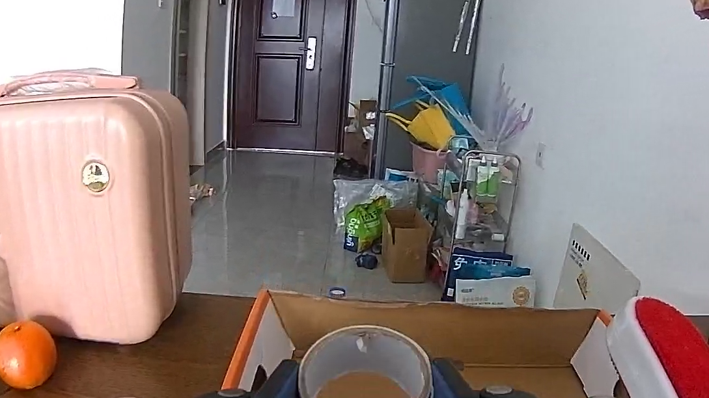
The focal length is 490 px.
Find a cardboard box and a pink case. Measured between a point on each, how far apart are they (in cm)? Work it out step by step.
Cardboard box: pixel (407, 233), depth ≈ 221.1 cm
Pink case: pixel (81, 177), depth ≈ 35.1 cm
Difference in the image plane ≈ 42.1 cm
Depth difference = 221.1 - 35.1 = 186.0 cm
Total distance = √(difference in the image plane² + depth difference²) = √(42.1² + 186.0²) = 190.7 cm
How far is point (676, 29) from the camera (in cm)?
88.8
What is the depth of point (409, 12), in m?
2.634
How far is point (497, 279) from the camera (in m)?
1.689
